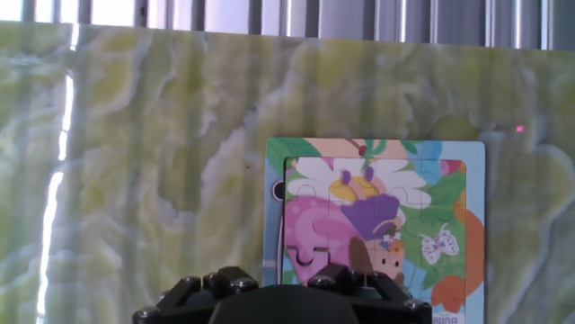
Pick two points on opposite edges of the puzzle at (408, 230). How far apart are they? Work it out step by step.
Actual size: about 13.6 cm
Edges: (279, 228), (483, 232)
Size in the image = sqrt((483 - 279)^2 + (232 - 228)^2) = 204 px
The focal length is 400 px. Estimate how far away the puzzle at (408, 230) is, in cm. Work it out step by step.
Distance = focal length * actual size / size in the image = 400 * 13.6 / 204 = 26.7 cm
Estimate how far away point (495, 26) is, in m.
0.282
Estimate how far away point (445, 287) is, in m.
0.269
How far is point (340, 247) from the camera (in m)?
0.271
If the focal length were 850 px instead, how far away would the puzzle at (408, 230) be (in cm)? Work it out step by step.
Distance = focal length * actual size / size in the image = 850 * 13.6 / 204 = 56.7 cm
